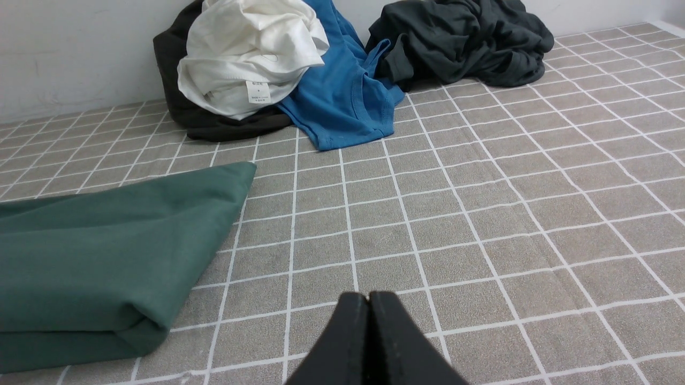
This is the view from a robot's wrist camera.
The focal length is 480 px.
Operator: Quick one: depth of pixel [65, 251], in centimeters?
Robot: Around 35.0 centimeters.
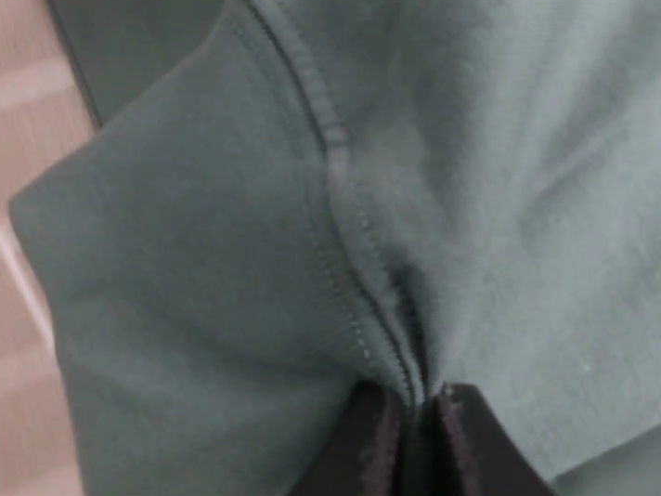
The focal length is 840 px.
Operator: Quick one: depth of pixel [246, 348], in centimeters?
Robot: Around 12.3 centimeters.
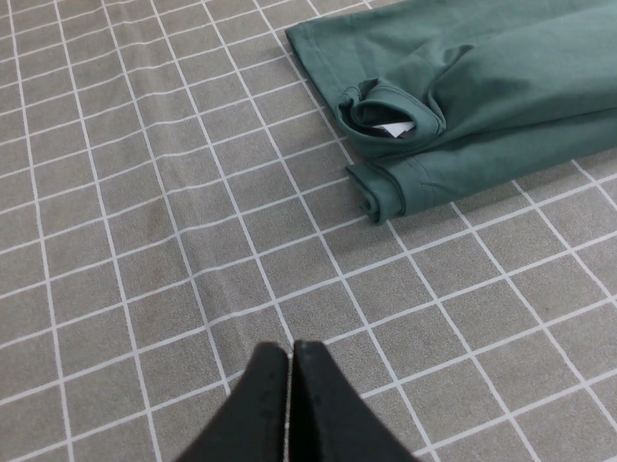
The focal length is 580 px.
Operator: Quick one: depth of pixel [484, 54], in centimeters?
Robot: Around 41.8 centimeters.
